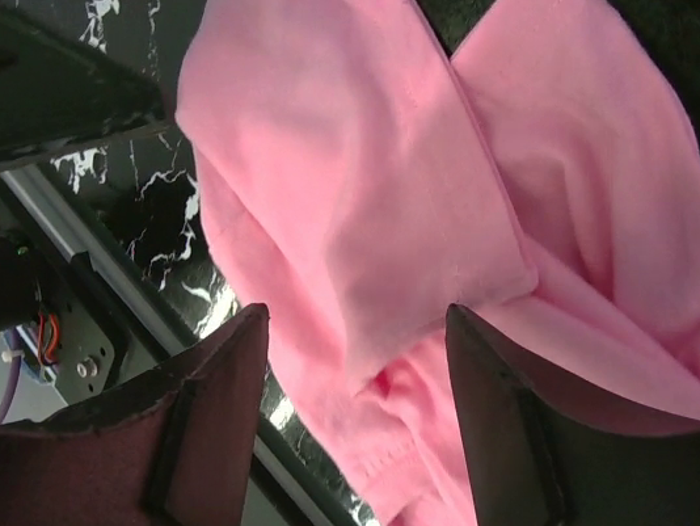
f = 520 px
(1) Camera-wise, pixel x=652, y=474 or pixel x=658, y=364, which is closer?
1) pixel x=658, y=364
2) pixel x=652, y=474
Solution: 2) pixel x=652, y=474
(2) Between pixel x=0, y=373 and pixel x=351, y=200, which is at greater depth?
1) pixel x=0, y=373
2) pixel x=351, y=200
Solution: 1) pixel x=0, y=373
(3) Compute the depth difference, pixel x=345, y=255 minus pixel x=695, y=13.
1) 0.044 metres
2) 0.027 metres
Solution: 1) 0.044 metres
